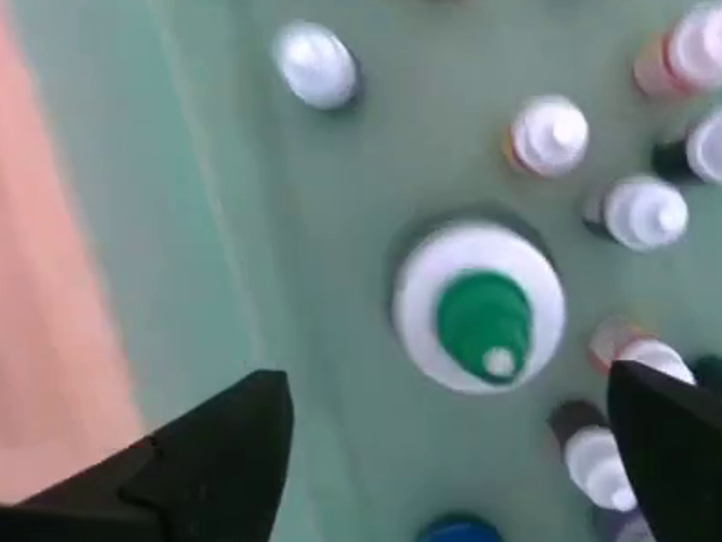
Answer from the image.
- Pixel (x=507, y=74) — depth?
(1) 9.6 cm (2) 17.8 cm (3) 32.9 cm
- (2) 17.8 cm
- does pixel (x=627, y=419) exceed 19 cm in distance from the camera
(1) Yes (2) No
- (2) No
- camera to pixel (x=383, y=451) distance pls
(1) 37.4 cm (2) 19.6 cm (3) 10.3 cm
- (2) 19.6 cm
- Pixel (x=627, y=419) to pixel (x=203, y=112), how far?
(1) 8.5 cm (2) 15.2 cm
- (2) 15.2 cm
